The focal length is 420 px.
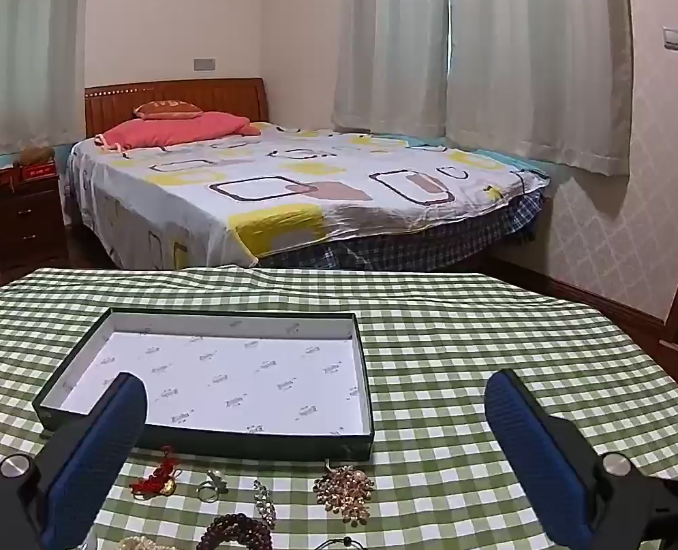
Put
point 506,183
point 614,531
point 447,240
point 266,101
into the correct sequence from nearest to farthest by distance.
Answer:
point 614,531 < point 447,240 < point 506,183 < point 266,101

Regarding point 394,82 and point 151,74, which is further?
point 151,74

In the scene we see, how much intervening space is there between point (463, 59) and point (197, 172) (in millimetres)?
1310

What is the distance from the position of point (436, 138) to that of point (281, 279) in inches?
60.01

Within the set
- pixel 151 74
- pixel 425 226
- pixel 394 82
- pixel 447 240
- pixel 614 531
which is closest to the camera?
pixel 614 531

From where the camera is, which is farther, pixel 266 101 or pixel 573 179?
pixel 266 101

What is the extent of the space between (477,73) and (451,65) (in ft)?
0.541

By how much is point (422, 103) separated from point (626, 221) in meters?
1.093

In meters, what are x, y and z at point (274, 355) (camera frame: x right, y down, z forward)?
(-0.076, 0.096, 0.484)

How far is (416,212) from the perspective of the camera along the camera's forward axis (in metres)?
1.100

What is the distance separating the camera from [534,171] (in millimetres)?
1638

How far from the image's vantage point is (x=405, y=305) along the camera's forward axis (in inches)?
23.68

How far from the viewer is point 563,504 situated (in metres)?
0.070

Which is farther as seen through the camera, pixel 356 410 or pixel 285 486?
pixel 356 410

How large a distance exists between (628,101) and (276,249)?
57.84 inches

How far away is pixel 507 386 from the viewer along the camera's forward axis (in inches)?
4.04

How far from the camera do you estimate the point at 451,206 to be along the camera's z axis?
121.2cm

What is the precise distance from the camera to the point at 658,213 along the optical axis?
1287 millimetres

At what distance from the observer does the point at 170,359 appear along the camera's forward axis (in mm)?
463

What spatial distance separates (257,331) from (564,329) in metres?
0.442

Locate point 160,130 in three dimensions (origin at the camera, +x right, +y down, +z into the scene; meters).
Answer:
(-0.976, -0.797, 2.055)

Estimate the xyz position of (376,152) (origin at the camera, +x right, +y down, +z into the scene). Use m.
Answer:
(0.161, -0.510, 1.696)

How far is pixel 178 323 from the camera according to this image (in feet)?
1.664
